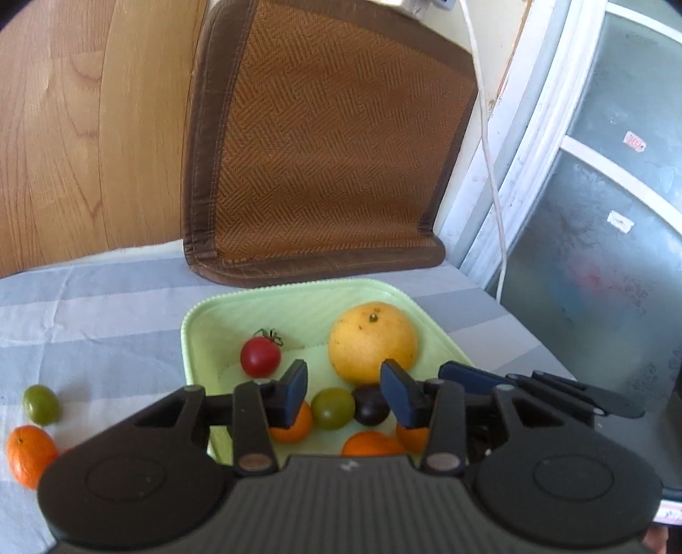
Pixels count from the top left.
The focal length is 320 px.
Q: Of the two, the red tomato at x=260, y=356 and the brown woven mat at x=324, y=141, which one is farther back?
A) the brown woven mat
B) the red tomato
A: A
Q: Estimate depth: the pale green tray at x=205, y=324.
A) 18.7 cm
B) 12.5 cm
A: A
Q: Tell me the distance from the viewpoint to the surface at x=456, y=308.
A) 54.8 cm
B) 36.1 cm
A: B
